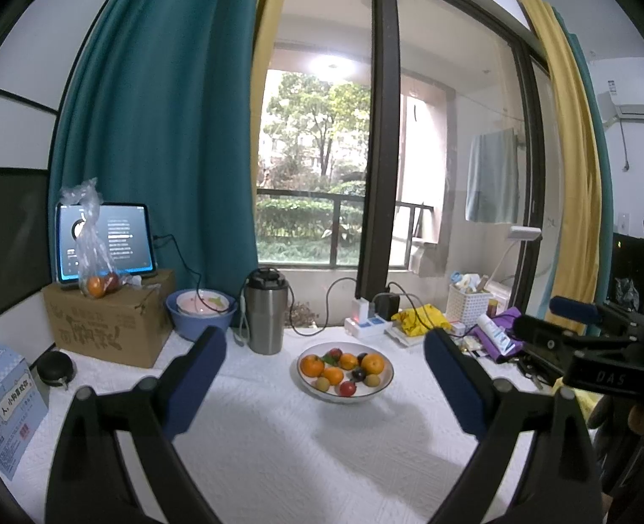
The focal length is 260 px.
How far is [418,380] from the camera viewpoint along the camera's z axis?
44.1 centimetres

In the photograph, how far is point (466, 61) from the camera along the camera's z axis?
26.71 inches

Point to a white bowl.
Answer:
(384,386)

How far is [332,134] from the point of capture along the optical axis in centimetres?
68.5

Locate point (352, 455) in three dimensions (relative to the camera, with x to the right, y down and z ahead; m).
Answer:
(0.040, 0.258, 0.274)

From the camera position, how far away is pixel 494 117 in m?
0.775

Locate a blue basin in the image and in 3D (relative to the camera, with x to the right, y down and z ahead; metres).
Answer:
(200, 321), at (-0.239, 0.116, 0.462)

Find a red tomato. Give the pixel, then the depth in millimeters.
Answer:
(347,388), 388 millimeters

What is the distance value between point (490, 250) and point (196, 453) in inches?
46.50

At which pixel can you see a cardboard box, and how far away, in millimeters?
[109, 321], 330 millimeters

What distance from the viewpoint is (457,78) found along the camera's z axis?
689mm

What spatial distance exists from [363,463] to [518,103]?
1.446m

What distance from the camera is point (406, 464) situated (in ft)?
0.826

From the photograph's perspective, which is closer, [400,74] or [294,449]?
[294,449]

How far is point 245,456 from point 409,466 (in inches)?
8.46

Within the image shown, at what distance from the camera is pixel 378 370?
0.438 meters

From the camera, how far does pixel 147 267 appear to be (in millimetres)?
482

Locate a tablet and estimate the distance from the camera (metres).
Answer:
(113, 240), 0.419 metres

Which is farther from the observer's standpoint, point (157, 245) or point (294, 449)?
point (157, 245)

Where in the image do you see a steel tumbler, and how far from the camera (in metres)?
(266, 316), 0.486 metres

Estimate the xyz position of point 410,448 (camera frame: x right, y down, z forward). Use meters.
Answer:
(0.125, 0.263, 0.281)

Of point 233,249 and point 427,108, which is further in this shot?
point 427,108

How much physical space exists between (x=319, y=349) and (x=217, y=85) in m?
0.592
